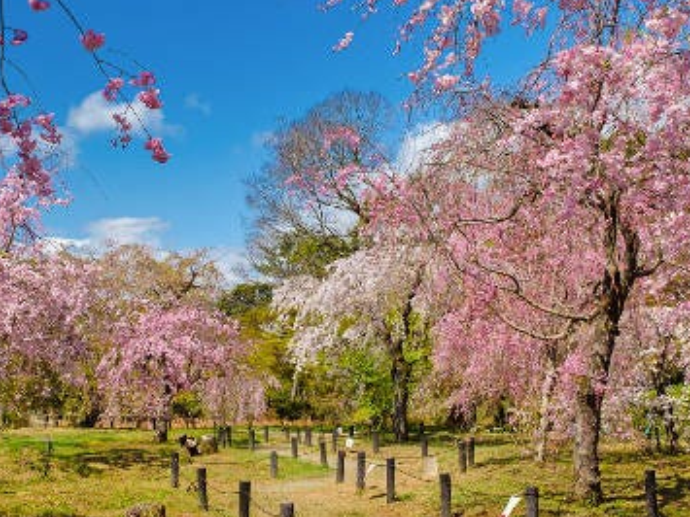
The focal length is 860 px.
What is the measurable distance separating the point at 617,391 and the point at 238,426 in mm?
27318

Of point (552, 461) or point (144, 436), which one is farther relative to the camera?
point (144, 436)

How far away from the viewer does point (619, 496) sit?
52.8 feet

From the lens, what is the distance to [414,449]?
1128 inches

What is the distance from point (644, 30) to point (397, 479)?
52.8 ft

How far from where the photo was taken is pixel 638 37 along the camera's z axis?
761cm

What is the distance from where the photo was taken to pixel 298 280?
3348 cm

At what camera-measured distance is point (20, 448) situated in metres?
28.4

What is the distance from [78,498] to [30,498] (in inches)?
36.9

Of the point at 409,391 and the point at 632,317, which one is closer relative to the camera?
the point at 632,317

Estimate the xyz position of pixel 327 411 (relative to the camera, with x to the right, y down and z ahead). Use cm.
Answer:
(-92, 814, 4608)

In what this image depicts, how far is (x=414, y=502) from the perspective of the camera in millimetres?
17608

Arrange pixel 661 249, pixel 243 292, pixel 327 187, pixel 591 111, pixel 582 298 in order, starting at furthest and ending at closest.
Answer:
pixel 243 292 > pixel 327 187 > pixel 582 298 > pixel 661 249 > pixel 591 111

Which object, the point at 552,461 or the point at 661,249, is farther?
the point at 552,461

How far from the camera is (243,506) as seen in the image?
14.0m

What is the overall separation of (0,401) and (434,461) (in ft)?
80.8

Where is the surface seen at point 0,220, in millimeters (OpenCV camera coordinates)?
(-9472, -1054, 23701)

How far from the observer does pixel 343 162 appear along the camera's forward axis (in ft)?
109

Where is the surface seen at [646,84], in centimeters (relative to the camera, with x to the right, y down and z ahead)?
(274, -158, 774)

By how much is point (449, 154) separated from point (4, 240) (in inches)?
533

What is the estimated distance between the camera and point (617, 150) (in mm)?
11409

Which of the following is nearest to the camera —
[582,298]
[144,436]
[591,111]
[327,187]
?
[591,111]

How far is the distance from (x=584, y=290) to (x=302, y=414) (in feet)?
104
